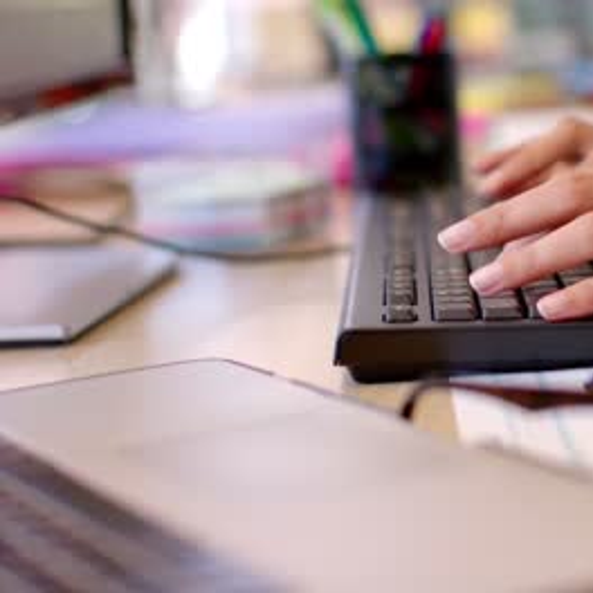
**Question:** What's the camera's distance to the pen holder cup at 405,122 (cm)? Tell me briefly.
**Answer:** Along the camera's viewing axis, the pen holder cup at 405,122 is 131.4 cm out.

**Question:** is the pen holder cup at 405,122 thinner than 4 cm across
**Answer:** No

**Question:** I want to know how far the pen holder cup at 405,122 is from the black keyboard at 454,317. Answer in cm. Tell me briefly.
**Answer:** Straight-line distance, the pen holder cup at 405,122 to the black keyboard at 454,317: 51.3 cm.

